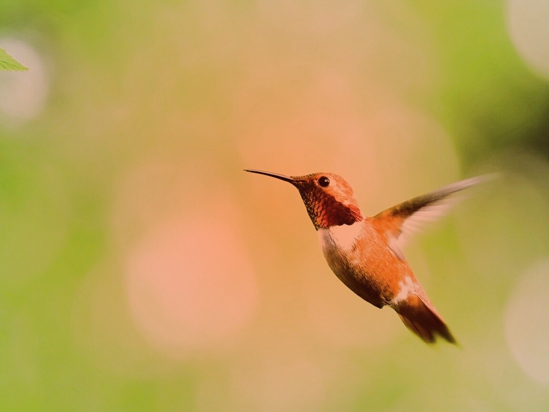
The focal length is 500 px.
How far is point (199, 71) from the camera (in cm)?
18.2
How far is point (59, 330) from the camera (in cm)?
17.4
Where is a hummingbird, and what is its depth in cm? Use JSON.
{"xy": [376, 245], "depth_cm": 15.2}
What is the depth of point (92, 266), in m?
0.177
